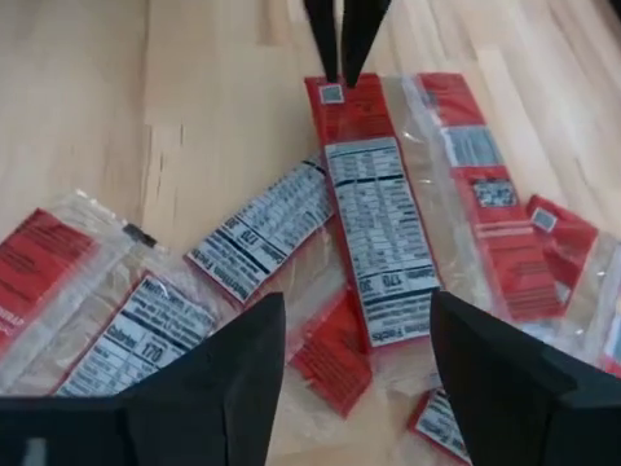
Input: Report the depth difference of pixel (564, 92) with respect to pixel (472, 210). I need it in millimetres.
Output: That's about 88 mm.
Input: the depth at the long bag at (371, 233)? I need it in millimetres.
Output: The long bag at (371, 233) sits about 212 mm away.
Input: In this picture, how far from the camera is pixel (285, 289)? I need it in millimetres.
Output: It's roughly 209 mm from the lens.
